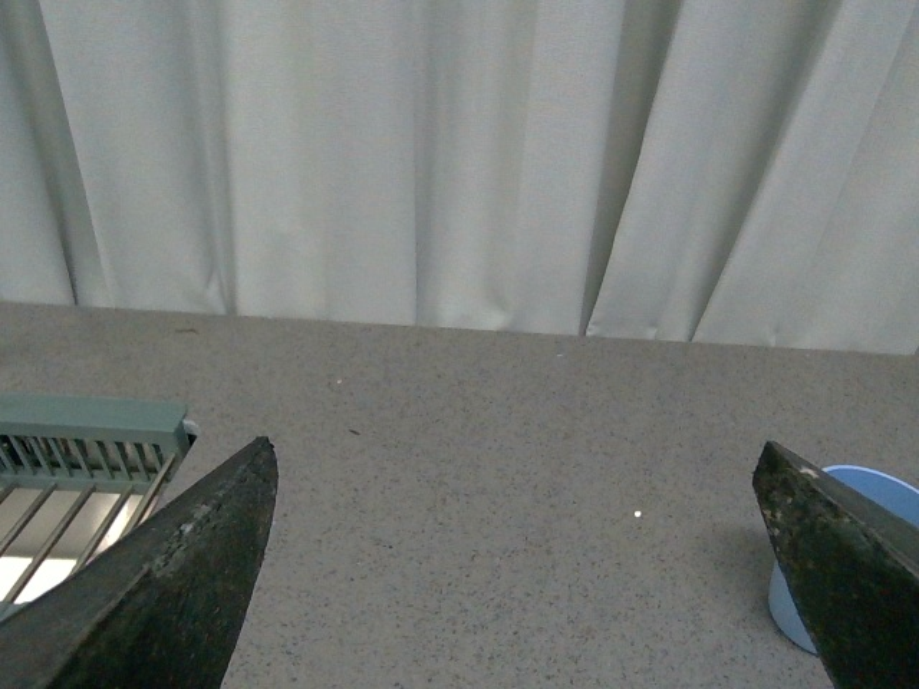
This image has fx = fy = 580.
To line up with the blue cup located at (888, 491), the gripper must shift right.
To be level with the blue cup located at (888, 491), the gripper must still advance 182 millimeters.
